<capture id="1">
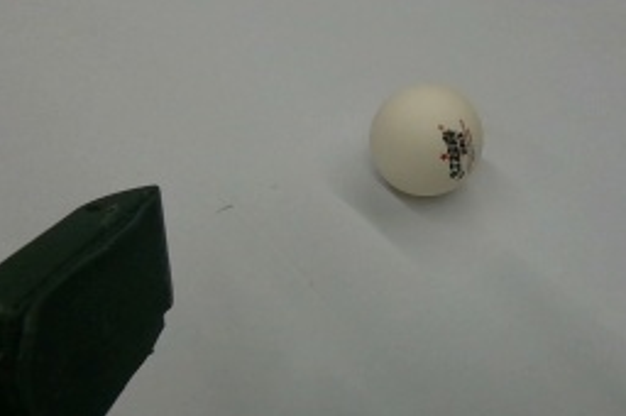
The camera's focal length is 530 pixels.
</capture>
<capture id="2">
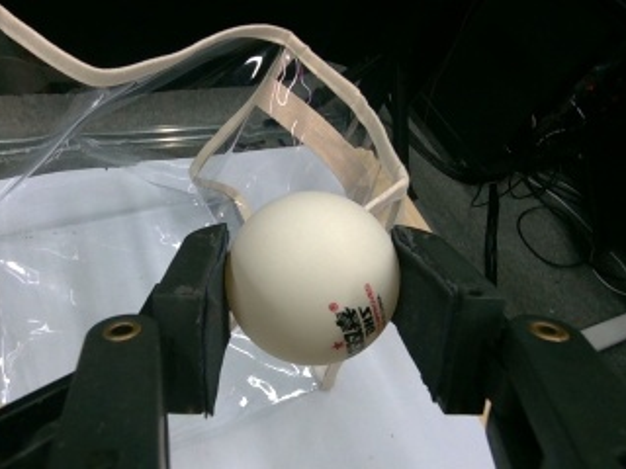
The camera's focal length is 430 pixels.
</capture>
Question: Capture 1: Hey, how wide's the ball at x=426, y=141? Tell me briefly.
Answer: The estimated width of the ball at x=426, y=141 is 1.5 in.

